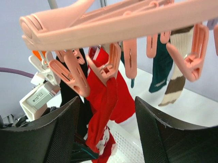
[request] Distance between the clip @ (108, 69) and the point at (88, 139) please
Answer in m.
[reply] 0.146 m.
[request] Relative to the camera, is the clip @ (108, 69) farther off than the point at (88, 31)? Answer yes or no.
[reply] Yes.
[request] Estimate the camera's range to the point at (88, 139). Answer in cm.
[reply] 23.4 cm.
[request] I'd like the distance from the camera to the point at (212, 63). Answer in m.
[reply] 0.514 m.
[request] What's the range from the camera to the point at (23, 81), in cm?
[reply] 67.0 cm.
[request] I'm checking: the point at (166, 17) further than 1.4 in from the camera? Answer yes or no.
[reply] Yes.
